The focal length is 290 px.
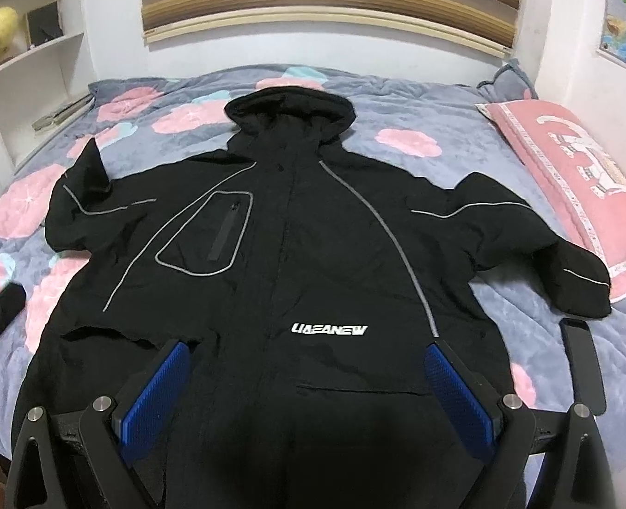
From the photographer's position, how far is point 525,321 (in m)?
0.292

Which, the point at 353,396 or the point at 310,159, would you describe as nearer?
the point at 353,396

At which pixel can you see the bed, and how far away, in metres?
(450, 106), 0.759 metres

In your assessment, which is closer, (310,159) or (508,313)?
(508,313)

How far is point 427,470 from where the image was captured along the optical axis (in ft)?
0.567

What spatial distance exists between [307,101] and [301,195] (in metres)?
0.283

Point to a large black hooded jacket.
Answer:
(302,254)

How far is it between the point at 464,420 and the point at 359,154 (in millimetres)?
500

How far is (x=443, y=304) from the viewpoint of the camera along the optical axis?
296 millimetres

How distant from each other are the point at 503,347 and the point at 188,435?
0.321 m

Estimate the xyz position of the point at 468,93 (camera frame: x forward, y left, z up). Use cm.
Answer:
(80.1, -56.3, 58.6)

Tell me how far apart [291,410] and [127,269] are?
265 mm

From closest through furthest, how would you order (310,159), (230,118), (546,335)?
(546,335)
(310,159)
(230,118)

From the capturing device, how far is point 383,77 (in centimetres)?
85.8

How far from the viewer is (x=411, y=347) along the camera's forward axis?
261mm

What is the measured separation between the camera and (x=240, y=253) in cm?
34.7

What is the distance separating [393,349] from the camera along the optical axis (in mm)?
260

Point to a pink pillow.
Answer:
(588,184)

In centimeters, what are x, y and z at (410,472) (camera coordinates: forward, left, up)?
(17.3, -8.1, -17.8)

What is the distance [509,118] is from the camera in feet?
2.065
